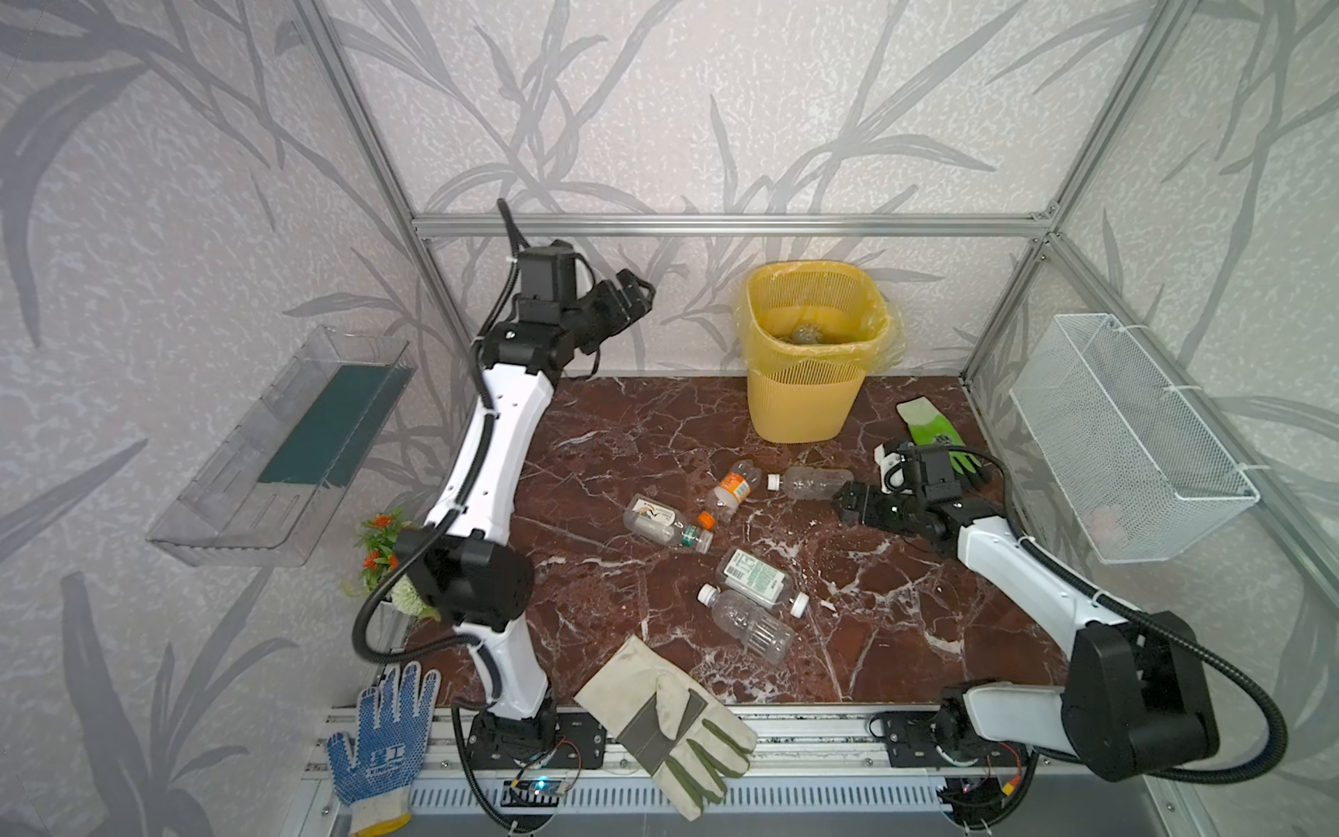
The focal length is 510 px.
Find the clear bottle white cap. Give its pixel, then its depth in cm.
(807, 334), 107.2 cm
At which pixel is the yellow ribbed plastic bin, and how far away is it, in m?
(813, 328), 1.080 m
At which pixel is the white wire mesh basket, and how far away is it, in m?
(1140, 473), 0.652 m
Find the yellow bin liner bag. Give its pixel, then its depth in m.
(826, 308), 1.098 m
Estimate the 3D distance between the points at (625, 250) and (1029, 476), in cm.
95.9
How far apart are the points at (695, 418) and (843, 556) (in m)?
0.435
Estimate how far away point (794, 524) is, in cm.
98.9
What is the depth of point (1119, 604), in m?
0.453
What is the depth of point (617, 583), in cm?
91.2
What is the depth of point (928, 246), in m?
1.036
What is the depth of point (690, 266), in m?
1.066
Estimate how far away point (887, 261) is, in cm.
106.4
